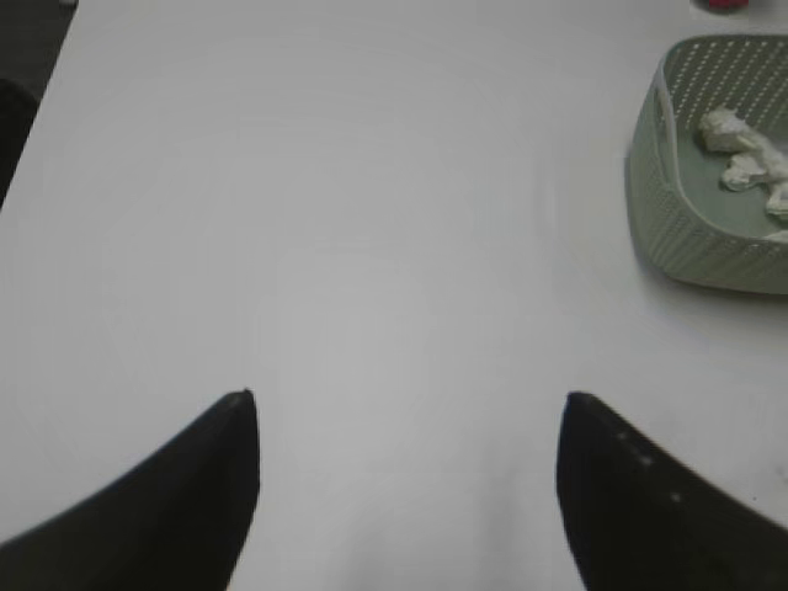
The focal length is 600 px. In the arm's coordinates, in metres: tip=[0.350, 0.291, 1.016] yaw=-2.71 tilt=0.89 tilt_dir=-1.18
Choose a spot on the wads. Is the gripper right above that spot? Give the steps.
Wads: pixel (741, 174)
Where the gripper would land: (382, 562)
Error right in the picture ≈ 0.257 m
Error up in the picture ≈ 0.258 m
Picture right, in the arm's axes = (cos(yaw), sin(yaw)) = (cos(-2.71), sin(-2.71)) = (-0.908, -0.418)
Picture up, in the arm's axes = (-sin(yaw), cos(yaw)) = (0.418, -0.908)
Move = error right · picture right + error up · picture up = 0.257 · (-0.908, -0.418) + 0.258 · (0.418, -0.908) = (-0.126, -0.342) m
Goal = tip + move = (0.350, 0.291) + (-0.126, -0.342) = (0.224, -0.051) m
Length of the move = √((-0.126)² + (-0.342)²) = 0.364 m
Lined up (within 0.02 m)? 0.364 ≥ 0.02, so no
